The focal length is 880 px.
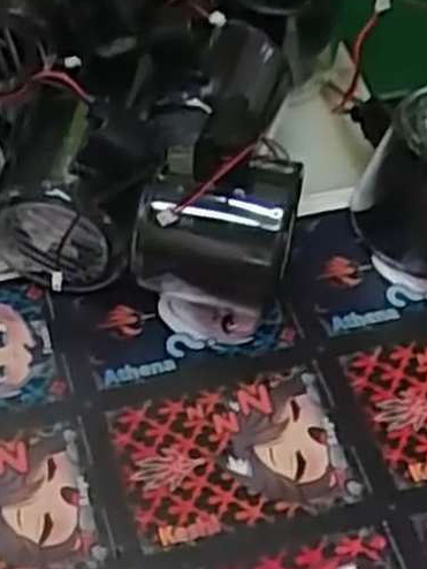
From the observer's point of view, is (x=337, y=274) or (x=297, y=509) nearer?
(x=297, y=509)

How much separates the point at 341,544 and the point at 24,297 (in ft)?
0.510

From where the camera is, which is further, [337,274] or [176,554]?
[337,274]

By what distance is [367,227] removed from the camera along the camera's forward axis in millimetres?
387

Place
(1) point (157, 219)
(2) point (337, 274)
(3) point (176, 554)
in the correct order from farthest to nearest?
(2) point (337, 274)
(1) point (157, 219)
(3) point (176, 554)

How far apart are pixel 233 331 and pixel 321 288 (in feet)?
0.141

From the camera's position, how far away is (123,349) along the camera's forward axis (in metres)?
0.340

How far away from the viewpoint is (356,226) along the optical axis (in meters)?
0.390

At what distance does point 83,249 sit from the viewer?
0.333m

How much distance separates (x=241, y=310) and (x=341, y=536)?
0.092m

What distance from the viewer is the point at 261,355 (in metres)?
0.345

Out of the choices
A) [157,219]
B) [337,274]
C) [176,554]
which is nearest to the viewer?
[176,554]

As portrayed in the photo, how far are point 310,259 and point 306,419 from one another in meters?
0.077

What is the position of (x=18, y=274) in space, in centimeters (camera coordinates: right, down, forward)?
(-8.0, -0.4, 35.8)

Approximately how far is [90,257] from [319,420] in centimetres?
10.6

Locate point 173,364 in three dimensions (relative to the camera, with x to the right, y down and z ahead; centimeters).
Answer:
(-1.6, 3.1, 33.9)

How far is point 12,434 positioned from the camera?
0.315 meters

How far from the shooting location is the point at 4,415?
321 mm

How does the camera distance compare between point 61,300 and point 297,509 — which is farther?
point 61,300

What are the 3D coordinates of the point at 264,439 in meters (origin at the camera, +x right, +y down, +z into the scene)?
(0.018, 0.056, 0.321)

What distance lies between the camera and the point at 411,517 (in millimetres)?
307

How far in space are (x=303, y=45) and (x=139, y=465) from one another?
0.715 ft

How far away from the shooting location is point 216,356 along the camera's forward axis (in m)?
0.343
